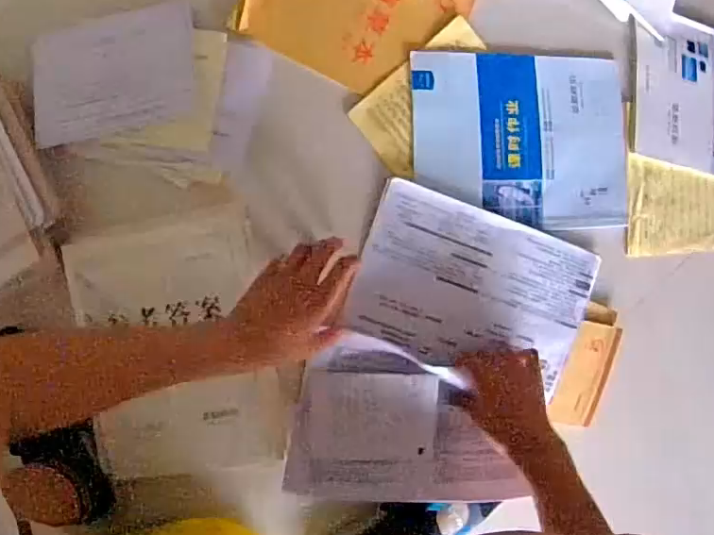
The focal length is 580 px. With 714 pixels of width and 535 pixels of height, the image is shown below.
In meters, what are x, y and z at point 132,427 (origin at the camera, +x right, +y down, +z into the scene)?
(-0.248, 0.198, 0.632)

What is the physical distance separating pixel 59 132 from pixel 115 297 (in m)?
0.201

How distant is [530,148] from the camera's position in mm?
683

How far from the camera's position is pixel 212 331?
0.636 metres

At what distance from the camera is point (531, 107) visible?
680 mm

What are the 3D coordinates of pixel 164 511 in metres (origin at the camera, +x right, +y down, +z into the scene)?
(-0.206, 0.304, 0.635)

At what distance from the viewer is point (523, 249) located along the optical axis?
688 mm

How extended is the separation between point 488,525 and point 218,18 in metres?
0.693

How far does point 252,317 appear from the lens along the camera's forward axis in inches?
25.38

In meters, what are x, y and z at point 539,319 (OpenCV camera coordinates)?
(0.227, 0.070, 0.689)

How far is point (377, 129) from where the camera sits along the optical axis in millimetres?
650

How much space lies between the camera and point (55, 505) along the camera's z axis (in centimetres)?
60.9

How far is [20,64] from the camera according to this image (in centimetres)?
57.2

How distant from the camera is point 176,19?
0.593 metres
